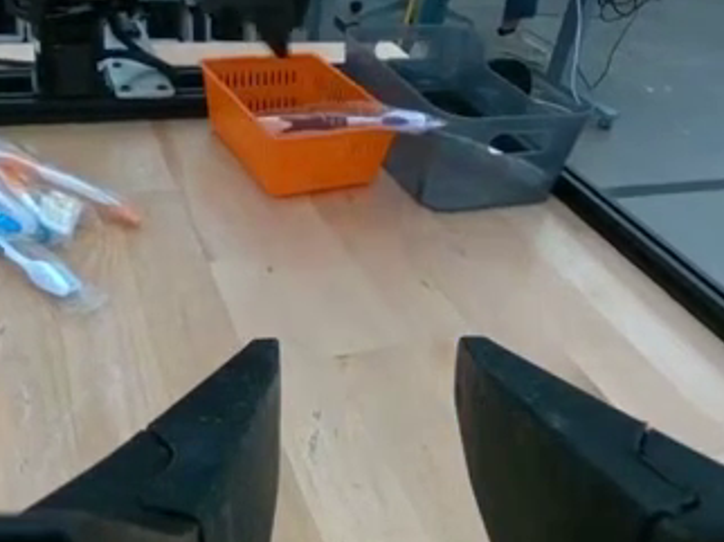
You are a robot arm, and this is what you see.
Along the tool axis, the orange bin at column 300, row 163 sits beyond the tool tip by 16 inches.
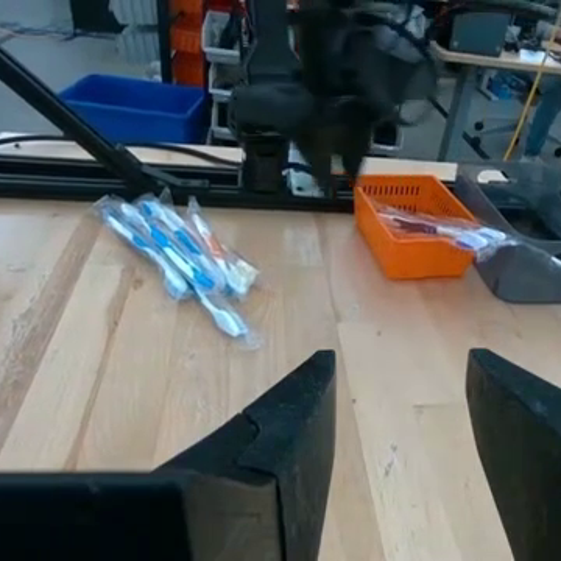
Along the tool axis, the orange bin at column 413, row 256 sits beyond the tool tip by 15 inches.
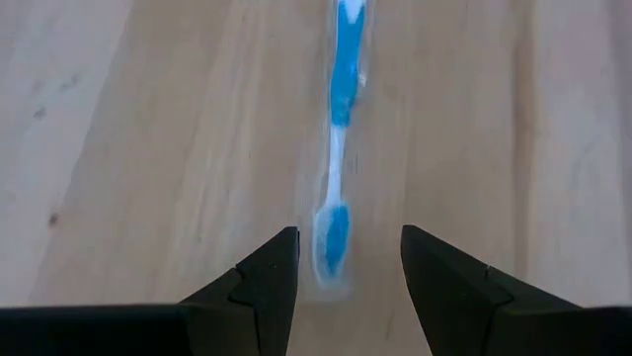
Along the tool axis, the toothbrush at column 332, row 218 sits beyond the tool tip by 1 inch.
